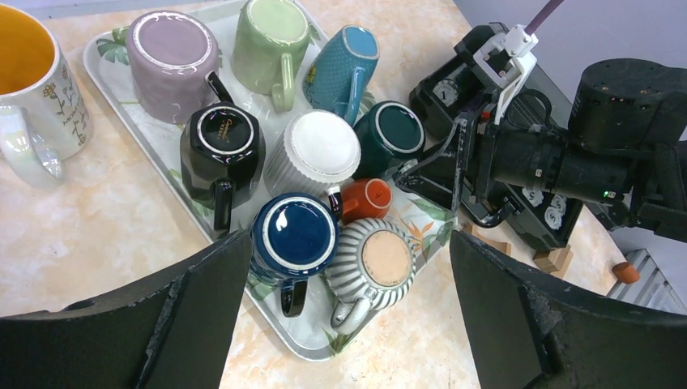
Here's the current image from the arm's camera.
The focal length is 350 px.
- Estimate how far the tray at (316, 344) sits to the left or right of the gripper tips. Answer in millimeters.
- 37 mm left
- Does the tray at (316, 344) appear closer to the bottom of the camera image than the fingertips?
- yes
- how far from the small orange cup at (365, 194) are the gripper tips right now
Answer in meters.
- ~0.260 m
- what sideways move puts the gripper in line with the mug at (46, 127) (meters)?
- 0.257 m left
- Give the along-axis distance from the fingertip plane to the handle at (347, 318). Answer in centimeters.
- ~5.2 cm
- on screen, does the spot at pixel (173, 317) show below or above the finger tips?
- below
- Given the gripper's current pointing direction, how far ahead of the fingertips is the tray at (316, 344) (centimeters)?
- ~4.2 cm
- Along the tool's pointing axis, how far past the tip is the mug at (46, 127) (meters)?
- ~0.150 m
